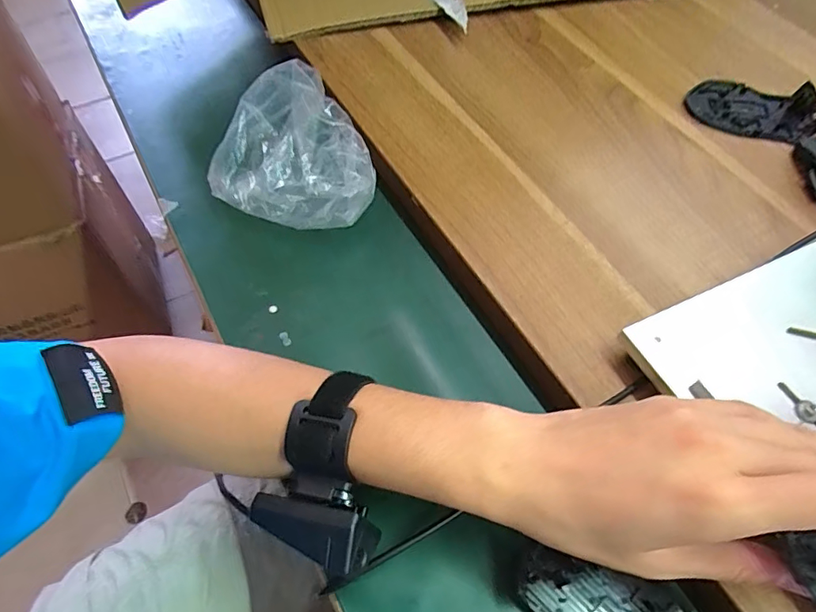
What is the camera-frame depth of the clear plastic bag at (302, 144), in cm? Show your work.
Edges: (294, 58), (293, 229)
Physical size across the line of sight ≈ 13.6 cm
Apparent size = √((294 - 293)² + (229 - 58)²) = 171 px
Focal length ≈ 500 px
Depth = focal length · physical size / apparent size = 500 · 13.6 / 171 = 39.8 cm
